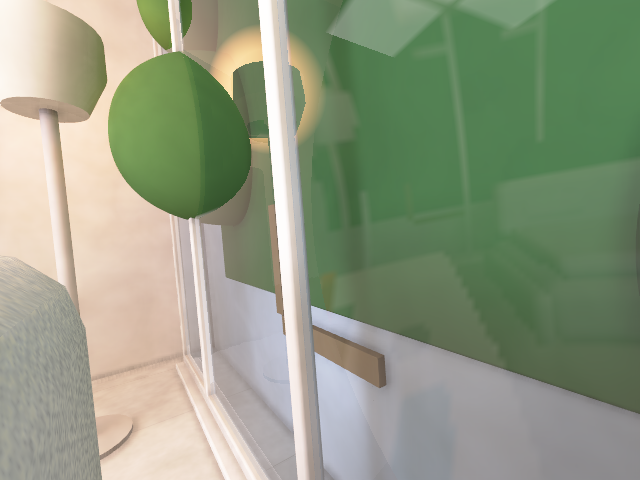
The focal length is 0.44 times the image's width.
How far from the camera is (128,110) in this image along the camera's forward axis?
1.228 metres

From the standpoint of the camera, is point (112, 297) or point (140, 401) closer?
point (140, 401)

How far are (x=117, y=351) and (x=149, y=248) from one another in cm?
71.2

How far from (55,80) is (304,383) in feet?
4.740

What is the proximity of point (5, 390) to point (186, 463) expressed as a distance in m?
1.381

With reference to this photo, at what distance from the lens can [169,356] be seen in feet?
7.189

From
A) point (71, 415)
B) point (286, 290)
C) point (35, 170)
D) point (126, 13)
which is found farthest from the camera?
point (126, 13)

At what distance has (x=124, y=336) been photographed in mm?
2041

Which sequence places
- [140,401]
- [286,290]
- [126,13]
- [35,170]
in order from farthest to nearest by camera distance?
[126,13]
[35,170]
[140,401]
[286,290]

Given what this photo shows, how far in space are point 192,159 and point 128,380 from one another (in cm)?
154.5

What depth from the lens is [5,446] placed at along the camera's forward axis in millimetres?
107

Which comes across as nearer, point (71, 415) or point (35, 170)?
point (71, 415)

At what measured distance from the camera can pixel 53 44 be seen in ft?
3.681

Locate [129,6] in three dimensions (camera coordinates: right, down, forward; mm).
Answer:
(-1310, -1605, 2071)

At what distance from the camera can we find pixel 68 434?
0.184 m

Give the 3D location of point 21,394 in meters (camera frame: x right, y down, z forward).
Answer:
(-0.130, 0.067, 0.132)

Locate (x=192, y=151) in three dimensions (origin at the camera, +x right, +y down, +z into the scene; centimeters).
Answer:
(-53.3, -37.0, 126.0)

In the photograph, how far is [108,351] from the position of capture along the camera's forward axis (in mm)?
1992

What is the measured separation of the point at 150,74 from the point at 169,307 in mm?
1548

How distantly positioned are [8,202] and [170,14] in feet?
4.647

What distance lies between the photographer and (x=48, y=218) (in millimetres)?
1832

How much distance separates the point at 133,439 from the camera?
133.6 centimetres

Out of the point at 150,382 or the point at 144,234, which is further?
the point at 144,234
